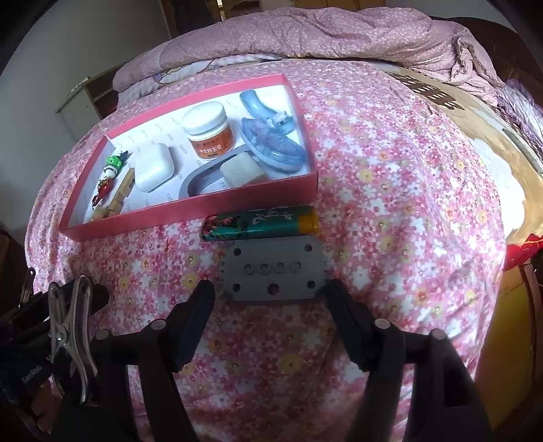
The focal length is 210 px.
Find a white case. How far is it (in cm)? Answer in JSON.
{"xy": [153, 168], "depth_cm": 16.9}
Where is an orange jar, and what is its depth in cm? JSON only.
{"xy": [208, 133], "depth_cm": 16.0}
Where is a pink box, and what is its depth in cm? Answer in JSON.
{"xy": [190, 211], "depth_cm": 14.5}
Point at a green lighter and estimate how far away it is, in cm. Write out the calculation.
Position in the image: (261, 223)
Opposite edges: (201, 228), (316, 219)
Size in the image = √((316 - 201)² + (228 - 219)²) = 115 px
Real size ≈ 7.8 cm
Distance from the camera = focal length × real size / size in the image = 210 × 7.8 / 115 = 14.2 cm
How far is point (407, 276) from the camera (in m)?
0.103
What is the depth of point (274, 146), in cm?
14.7
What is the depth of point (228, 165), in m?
0.145
